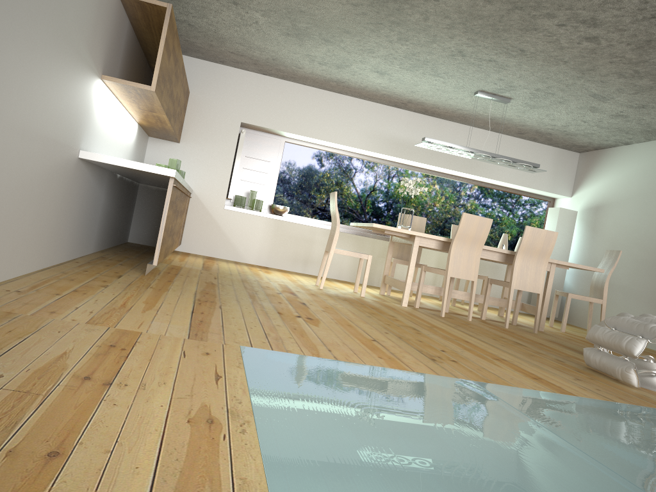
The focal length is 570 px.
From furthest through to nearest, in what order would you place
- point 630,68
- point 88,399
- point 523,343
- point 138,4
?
point 630,68
point 523,343
point 138,4
point 88,399

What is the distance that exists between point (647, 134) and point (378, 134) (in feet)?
10.7

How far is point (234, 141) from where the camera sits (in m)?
7.34

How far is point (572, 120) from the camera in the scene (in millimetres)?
6718

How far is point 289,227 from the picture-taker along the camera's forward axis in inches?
295

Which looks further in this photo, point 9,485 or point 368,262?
point 368,262

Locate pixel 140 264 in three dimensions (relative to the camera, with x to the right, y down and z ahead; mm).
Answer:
(-1598, 306, 4843)

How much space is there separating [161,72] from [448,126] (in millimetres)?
4636

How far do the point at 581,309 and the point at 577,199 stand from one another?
160cm

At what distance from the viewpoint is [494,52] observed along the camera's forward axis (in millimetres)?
5101

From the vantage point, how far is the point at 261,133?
7.80 meters

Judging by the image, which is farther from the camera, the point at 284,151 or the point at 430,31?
the point at 284,151

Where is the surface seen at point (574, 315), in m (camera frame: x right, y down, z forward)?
(3.36, 1.18, 7.72)

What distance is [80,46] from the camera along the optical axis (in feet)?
11.3

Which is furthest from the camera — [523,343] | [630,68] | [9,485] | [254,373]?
[630,68]

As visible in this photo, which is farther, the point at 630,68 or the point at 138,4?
the point at 630,68

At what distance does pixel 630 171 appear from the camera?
23.6ft

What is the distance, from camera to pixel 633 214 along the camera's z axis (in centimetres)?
700

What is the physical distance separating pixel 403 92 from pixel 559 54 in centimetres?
235

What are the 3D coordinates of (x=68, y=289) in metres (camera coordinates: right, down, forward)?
(-1.38, 0.32, 3.02)

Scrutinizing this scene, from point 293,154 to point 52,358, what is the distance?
632cm

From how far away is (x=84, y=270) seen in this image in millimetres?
3848

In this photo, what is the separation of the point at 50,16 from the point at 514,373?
3042mm
